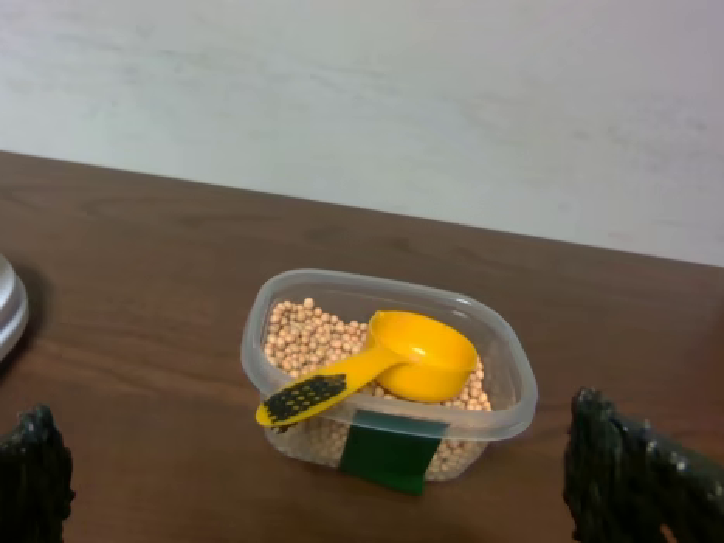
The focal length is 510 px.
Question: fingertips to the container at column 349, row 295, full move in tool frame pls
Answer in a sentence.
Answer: The fingertips will meet the container at column 349, row 295 after a gripper-frame move of 2.8 cm right, 7.8 cm down and 22.6 cm forward.

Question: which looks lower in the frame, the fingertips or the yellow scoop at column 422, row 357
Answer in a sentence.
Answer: The fingertips are lower in the frame.

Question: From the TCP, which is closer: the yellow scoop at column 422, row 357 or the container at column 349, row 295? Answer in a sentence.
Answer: If you compare the yellow scoop at column 422, row 357 and the container at column 349, row 295, the one nearest the gripper jaws is the yellow scoop.

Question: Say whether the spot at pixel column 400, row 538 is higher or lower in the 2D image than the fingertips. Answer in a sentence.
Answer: The spot at pixel column 400, row 538 is lower in the 2D image.

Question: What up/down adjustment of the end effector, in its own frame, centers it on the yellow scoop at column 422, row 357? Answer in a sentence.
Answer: The up/down offset of the yellow scoop at column 422, row 357 from the tool axis, in the gripper's own frame, is 9.0 cm down.

